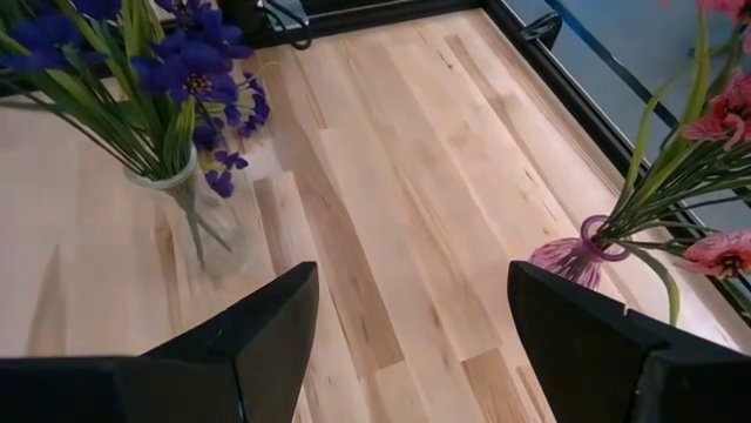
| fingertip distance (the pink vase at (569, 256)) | 25 cm |
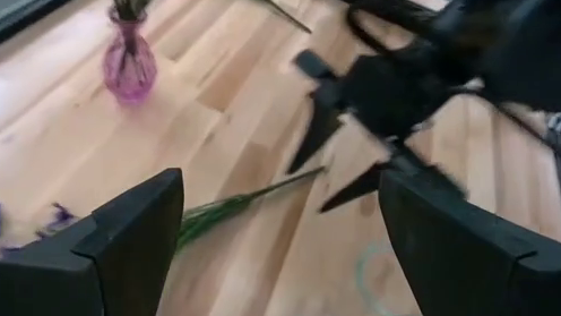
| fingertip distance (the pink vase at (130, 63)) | 32 cm |
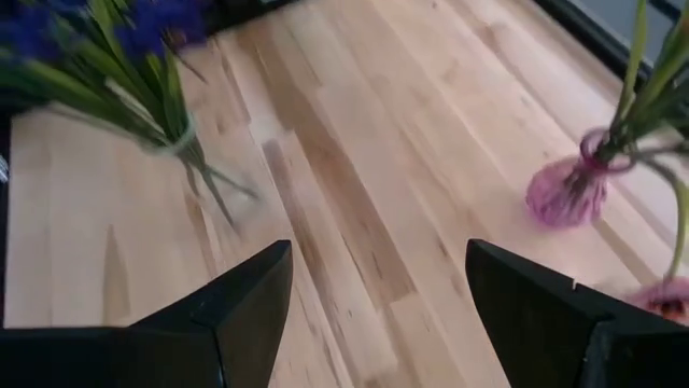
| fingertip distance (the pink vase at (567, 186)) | 24 cm |
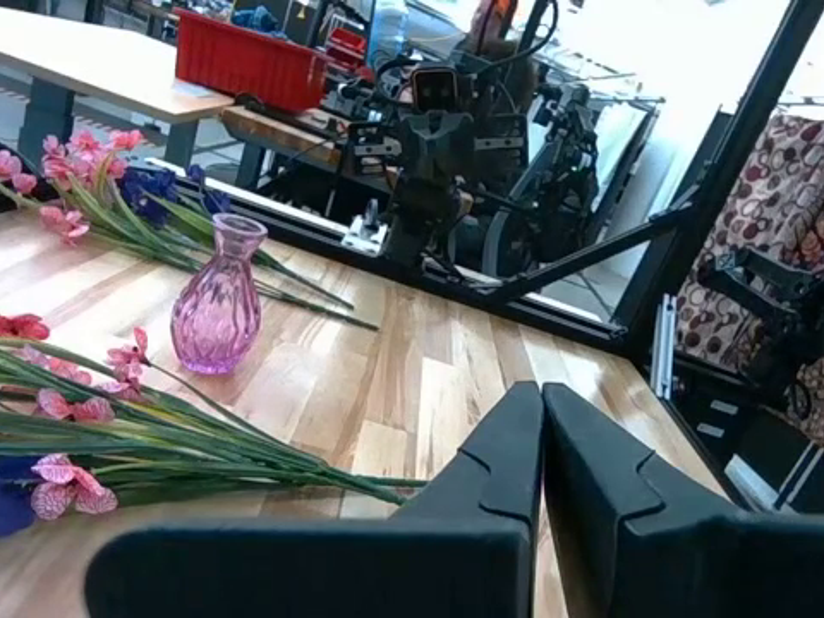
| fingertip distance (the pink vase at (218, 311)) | 35 cm |
